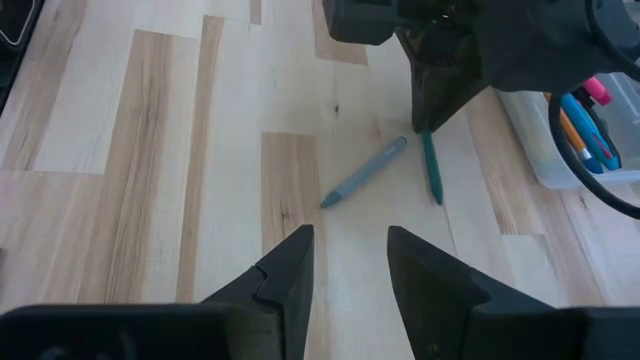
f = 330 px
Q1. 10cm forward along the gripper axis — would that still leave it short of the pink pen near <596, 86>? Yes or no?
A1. yes

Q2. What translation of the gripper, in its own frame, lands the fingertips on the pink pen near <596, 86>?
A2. 9.7in right, 1.3in up and 8.7in forward

